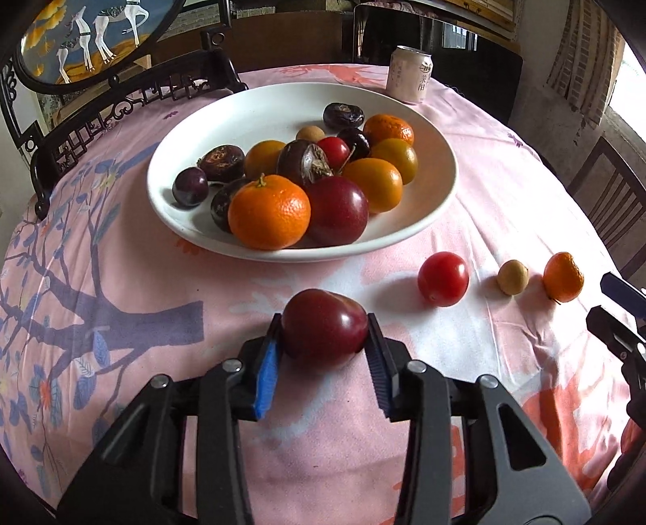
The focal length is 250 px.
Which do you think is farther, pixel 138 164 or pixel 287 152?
pixel 138 164

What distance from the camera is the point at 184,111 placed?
0.958 feet

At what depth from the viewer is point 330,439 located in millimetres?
95

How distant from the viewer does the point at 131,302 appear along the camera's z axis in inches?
4.96

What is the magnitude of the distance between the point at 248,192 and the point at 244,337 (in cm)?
7.4

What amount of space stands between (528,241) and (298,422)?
0.23m

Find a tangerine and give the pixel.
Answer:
[563, 277]

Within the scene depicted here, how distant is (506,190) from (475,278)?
0.14 meters

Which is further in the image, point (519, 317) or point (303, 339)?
point (519, 317)

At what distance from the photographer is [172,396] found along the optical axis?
2.40 inches

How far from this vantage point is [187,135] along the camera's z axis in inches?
7.60

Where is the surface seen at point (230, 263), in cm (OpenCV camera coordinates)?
(-5.7, 0.4, 14.5)

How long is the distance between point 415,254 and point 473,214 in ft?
0.26

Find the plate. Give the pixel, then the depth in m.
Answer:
(170, 202), 0.144 m

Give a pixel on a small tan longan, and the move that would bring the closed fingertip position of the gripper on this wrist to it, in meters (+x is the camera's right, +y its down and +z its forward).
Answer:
(512, 277), offset (0.125, -0.021, -0.002)

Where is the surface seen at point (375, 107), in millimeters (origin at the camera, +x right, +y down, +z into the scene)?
(59, -168, 240)

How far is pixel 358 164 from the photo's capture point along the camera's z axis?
0.15 m

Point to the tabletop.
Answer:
[120,282]

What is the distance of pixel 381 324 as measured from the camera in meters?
0.13

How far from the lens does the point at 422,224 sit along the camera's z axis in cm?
12.5

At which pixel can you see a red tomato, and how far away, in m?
(443, 278), 0.121 m

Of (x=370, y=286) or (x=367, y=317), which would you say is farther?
(x=370, y=286)
